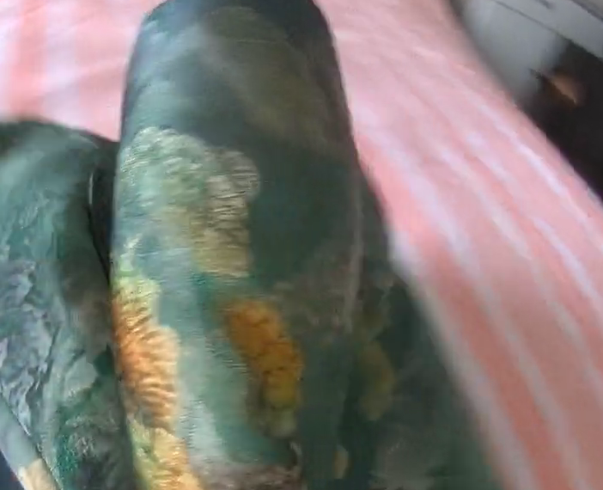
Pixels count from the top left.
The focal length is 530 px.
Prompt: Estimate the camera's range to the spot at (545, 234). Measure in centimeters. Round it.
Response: approx. 65 cm

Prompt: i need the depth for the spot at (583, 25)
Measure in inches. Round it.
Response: approx. 62 in

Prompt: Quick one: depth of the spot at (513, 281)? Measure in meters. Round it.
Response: approx. 0.54 m

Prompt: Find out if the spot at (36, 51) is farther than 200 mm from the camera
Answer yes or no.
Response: yes

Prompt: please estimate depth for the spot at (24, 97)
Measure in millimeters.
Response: approx. 494 mm

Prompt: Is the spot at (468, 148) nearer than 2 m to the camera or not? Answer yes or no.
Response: yes

